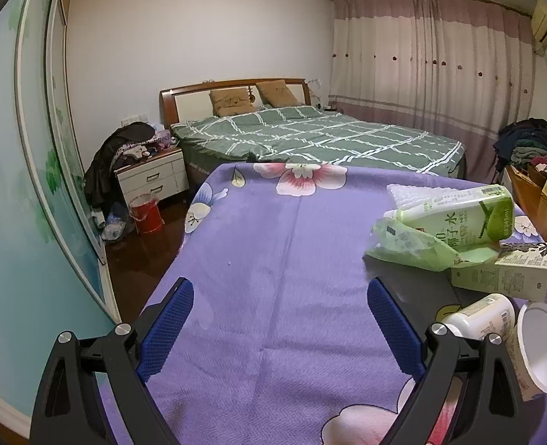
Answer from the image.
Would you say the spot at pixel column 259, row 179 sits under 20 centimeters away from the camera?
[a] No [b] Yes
[a]
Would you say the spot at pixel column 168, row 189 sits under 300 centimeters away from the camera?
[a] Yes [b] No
[a]
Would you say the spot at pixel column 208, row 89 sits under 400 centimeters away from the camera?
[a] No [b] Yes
[b]
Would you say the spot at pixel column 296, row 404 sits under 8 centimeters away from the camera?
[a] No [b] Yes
[a]
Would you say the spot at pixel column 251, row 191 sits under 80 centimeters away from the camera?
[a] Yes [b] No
[a]
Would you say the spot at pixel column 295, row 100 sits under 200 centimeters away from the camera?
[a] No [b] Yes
[a]
